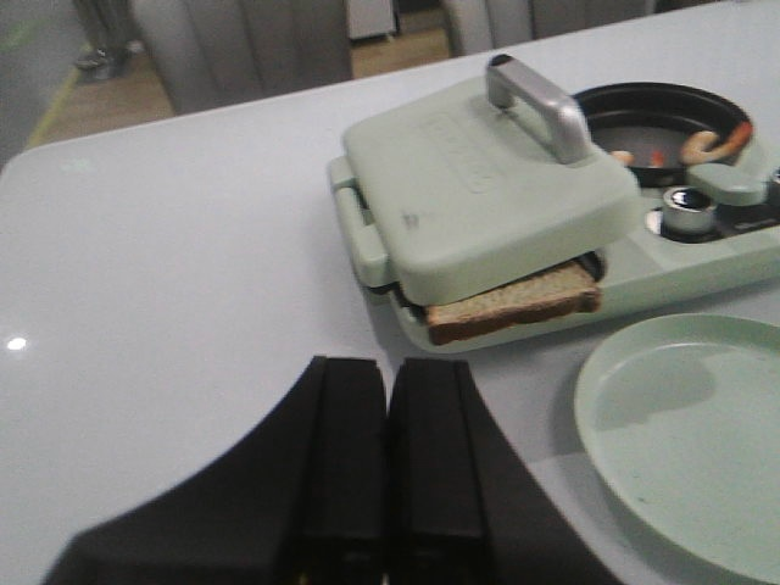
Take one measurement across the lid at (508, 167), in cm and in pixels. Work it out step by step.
Actual span ~ 15.6 cm
Edge pixels: (371, 219), (589, 137)
Span in pixels = sqrt((589 - 371)**2 + (219 - 137)**2) = 233 px
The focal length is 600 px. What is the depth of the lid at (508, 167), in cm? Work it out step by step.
Depth = focal length * actual span / span in pixels = 600 * 15.6 / 233 = 40.2 cm
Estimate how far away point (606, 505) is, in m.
0.338
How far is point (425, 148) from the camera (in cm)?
47.3
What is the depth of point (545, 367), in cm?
42.2
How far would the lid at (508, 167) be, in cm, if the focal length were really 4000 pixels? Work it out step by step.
Depth = focal length * actual span / span in pixels = 4000 * 15.6 / 233 = 267.8 cm
